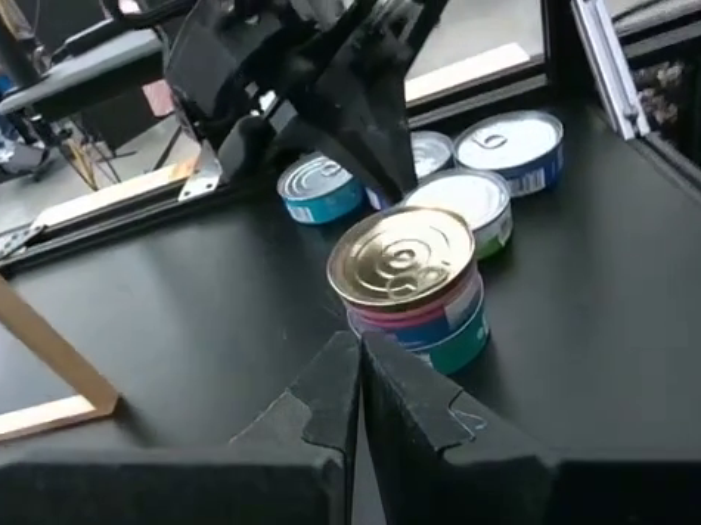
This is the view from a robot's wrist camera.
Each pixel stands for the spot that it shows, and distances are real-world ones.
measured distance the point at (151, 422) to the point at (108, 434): 0.04 m.
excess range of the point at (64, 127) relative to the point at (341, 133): 0.71 m.
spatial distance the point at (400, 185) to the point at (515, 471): 0.22 m.
